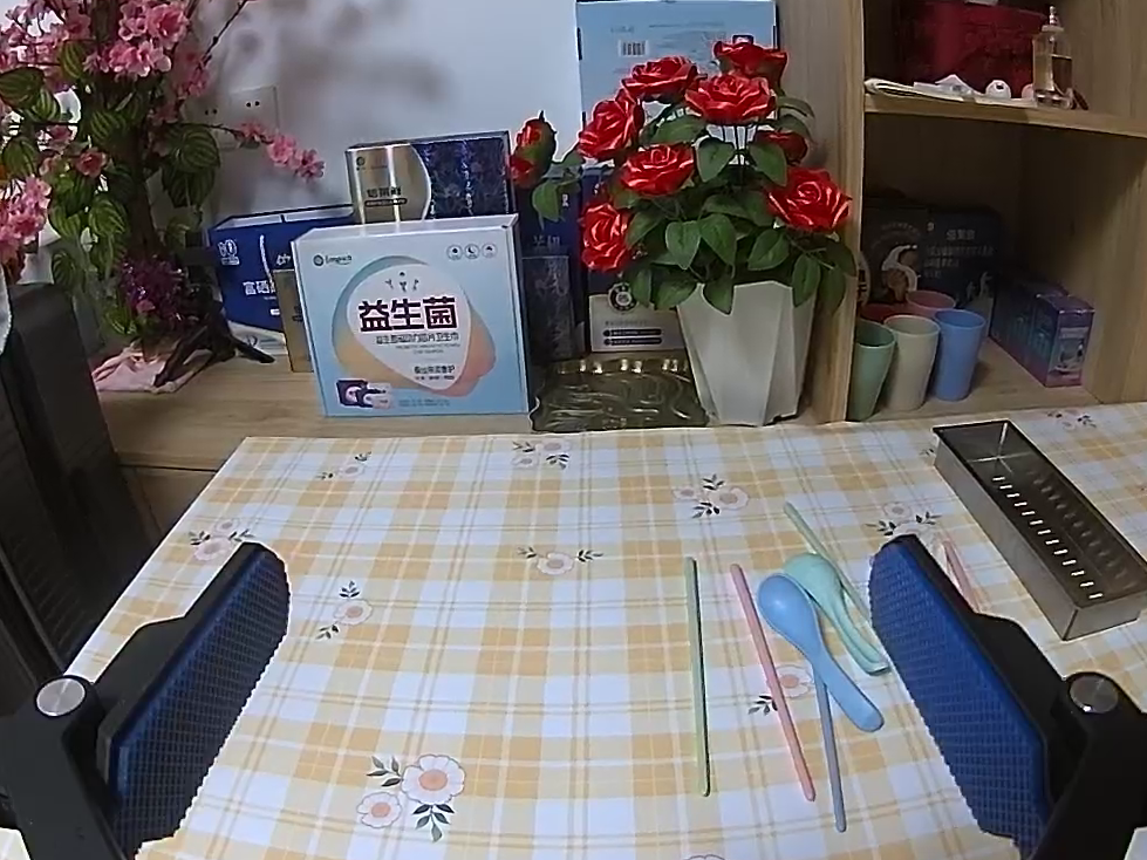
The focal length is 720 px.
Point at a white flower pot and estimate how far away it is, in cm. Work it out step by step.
Location: (751, 354)
Edge pixels: (689, 353), (806, 353)
Span in pixels = 806 - 689 = 117 px
Physical span ≈ 13.1 cm
Depth = focal length × physical span / span in pixels = 720 × 13.1 / 117 = 80.6 cm
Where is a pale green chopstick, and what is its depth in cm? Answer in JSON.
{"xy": [685, 560], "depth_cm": 56.0}
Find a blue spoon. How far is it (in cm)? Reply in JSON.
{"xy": [784, 602], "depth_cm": 47.7}
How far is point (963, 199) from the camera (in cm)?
99.0
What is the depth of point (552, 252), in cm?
94.1
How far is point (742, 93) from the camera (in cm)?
59.4
